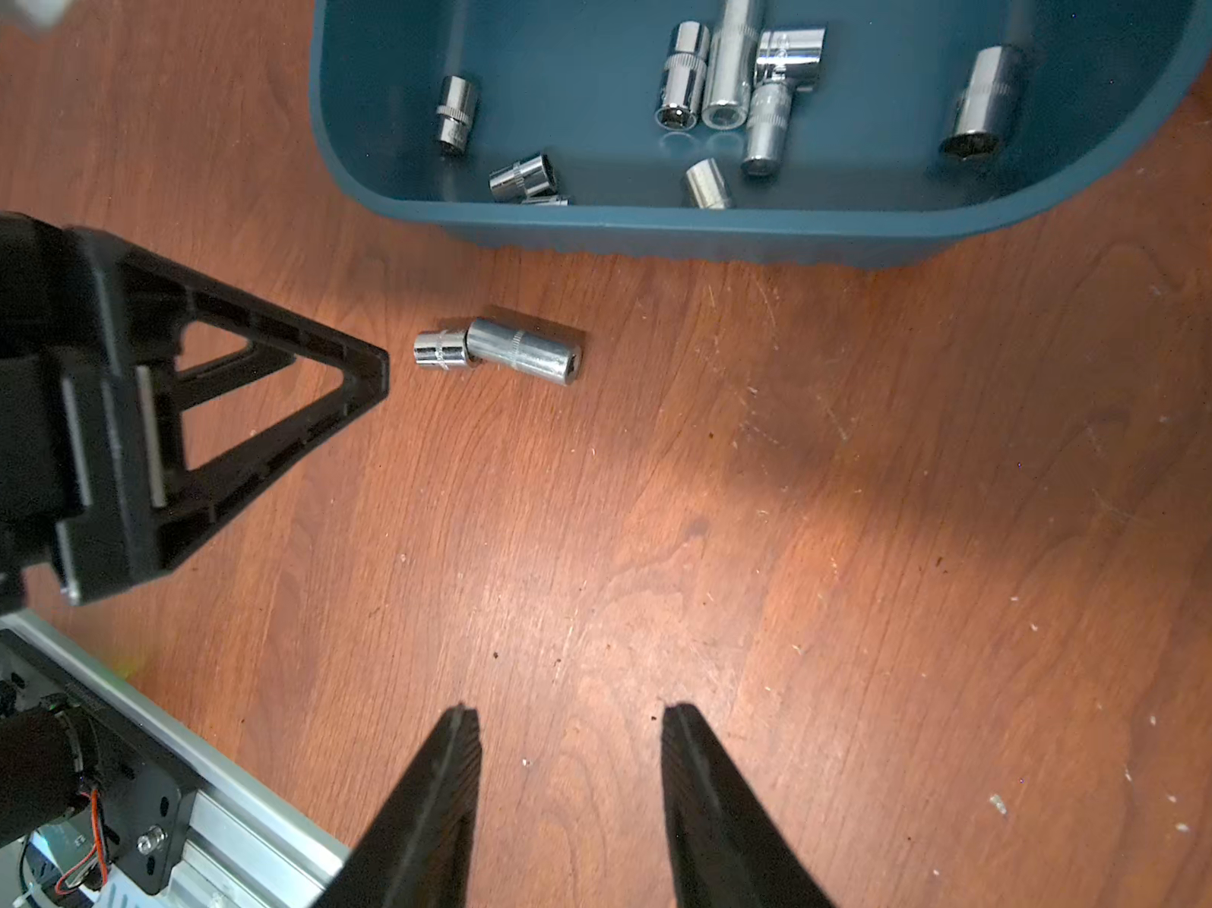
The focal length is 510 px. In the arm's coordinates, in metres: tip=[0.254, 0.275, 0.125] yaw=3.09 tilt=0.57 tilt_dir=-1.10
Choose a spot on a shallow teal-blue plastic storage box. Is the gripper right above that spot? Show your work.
Shallow teal-blue plastic storage box: at (378, 83)
Where the gripper would land: (670, 592)
Offset right in the image ~ -0.111 m
Offset up in the image ~ 0.188 m
Image right, in the arm's axes = (cos(yaw), sin(yaw)) = (cos(3.09), sin(3.09)) = (-0.999, 0.052)
Image up, in the arm's axes = (-sin(yaw), cos(yaw)) = (-0.052, -0.999)
Move = offset right * image right + offset up * image up = -0.111 * (-0.999, 0.052) + 0.188 * (-0.052, -0.999) = (0.101, -0.194) m
New position = tip + move = (0.254, 0.275) + (0.101, -0.194) = (0.355, 0.081) m
Distance to move = sqrt(0.101**2 + (-0.194)**2) = 0.219 m
Lined up (within 0.02 m)? 0.219 >= 0.02, so no
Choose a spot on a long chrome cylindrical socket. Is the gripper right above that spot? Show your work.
Long chrome cylindrical socket: at (519, 349)
Where the gripper would land: (670, 592)
Offset right in the image ~ -0.061 m
Offset up in the image ~ 0.092 m
Image right, in the arm's axes = (cos(yaw), sin(yaw)) = (cos(3.09), sin(3.09)) = (-0.999, 0.052)
Image up, in the arm's axes = (-sin(yaw), cos(yaw)) = (-0.052, -0.999)
Move = offset right * image right + offset up * image up = -0.061 * (-0.999, 0.052) + 0.092 * (-0.052, -0.999) = (0.056, -0.095) m
New position = tip + move = (0.254, 0.275) + (0.056, -0.095) = (0.310, 0.180) m
Distance to move = sqrt(0.056**2 + (-0.095)**2) = 0.110 m
Lined up (within 0.02 m)? 0.110 >= 0.02, so no
